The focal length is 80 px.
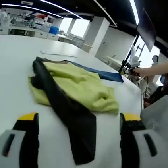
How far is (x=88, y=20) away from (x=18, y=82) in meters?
6.120

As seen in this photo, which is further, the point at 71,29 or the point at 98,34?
the point at 71,29

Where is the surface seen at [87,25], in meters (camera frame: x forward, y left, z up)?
(4.584, -0.276, 3.852)

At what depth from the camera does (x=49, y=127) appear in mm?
133

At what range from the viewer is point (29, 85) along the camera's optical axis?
192 mm

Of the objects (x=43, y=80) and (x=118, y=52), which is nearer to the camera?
(x=43, y=80)

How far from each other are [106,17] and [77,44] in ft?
8.870

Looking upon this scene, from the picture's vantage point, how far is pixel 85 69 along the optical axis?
1.500 ft

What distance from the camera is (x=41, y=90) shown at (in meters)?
0.194

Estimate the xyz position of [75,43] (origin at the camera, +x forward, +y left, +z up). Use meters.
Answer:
(2.651, 0.275, 1.399)

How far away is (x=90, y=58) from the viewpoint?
2.652ft

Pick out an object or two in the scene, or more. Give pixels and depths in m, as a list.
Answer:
- blue template (104,75): 0.500 m
- black sleeve (70,117): 0.165 m

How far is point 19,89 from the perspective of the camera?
16.3cm

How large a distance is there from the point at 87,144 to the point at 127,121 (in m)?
0.088

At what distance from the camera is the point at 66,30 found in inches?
211.97

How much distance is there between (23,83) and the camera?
18.7 centimetres

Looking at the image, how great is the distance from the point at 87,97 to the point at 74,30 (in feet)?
20.453

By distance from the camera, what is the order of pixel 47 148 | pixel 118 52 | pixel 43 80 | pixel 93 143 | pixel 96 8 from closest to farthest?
pixel 47 148
pixel 93 143
pixel 43 80
pixel 96 8
pixel 118 52
